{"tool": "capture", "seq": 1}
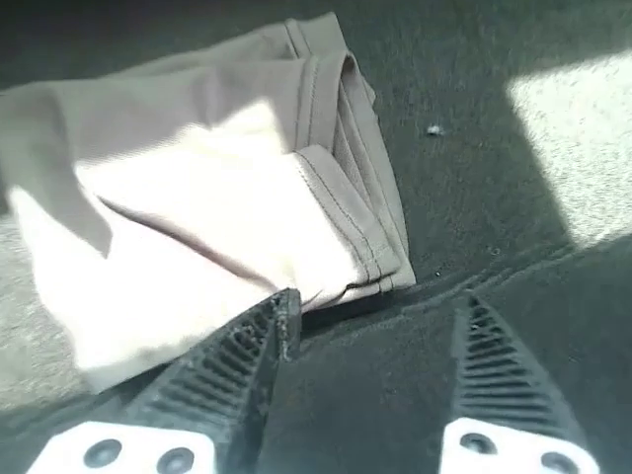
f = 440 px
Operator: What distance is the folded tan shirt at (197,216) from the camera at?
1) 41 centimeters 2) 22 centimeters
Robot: 2
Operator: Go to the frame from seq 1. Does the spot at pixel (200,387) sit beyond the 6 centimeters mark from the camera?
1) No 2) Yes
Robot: 2
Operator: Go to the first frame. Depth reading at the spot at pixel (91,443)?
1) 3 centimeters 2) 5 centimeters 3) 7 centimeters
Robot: 3
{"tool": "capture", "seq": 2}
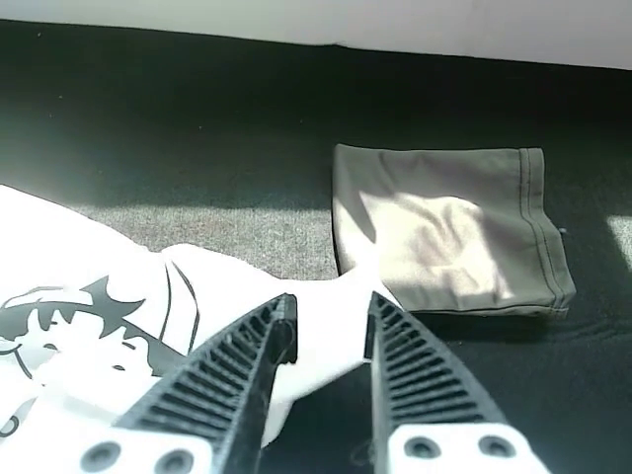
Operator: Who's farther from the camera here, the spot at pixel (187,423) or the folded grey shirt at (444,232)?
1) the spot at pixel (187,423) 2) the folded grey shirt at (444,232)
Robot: 2
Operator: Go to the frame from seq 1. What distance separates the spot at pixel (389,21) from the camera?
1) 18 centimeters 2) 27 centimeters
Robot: 2
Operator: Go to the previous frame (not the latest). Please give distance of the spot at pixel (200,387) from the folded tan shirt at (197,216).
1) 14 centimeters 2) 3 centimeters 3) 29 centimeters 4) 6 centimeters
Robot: 1
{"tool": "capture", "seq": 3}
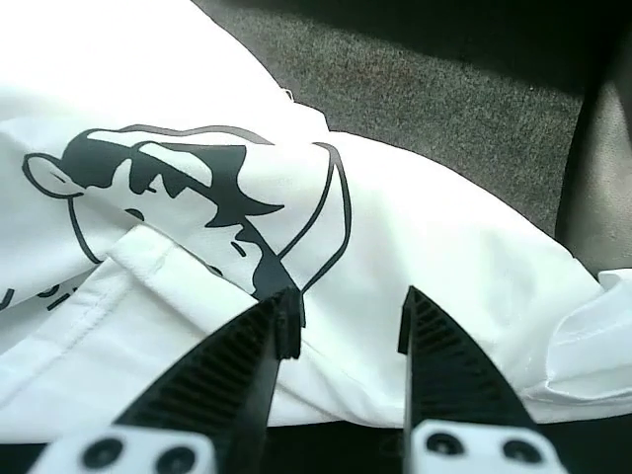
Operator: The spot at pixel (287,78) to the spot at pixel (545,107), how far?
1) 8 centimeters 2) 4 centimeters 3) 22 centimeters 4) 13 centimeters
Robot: 4
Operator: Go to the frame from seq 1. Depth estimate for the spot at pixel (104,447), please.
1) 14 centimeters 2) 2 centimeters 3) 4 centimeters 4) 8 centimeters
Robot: 4
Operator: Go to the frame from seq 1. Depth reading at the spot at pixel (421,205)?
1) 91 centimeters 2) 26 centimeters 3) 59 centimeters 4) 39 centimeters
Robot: 2
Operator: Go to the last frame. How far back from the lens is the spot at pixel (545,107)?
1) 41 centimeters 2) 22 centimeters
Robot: 2
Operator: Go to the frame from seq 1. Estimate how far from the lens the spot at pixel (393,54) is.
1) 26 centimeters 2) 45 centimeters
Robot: 1
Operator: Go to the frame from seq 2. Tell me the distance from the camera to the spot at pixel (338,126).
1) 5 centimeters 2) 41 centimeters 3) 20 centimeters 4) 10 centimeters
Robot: 2
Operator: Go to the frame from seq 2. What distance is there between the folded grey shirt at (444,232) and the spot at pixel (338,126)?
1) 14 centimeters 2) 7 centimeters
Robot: 1
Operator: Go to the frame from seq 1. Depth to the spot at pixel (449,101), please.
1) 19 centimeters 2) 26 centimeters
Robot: 2
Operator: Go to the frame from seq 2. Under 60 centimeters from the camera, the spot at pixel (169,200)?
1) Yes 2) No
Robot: 1
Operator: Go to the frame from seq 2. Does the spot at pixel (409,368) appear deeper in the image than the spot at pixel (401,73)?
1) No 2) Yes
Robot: 1
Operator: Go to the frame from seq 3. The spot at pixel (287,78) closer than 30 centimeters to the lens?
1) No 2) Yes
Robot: 2
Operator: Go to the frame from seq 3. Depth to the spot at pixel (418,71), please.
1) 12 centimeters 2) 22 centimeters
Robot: 2
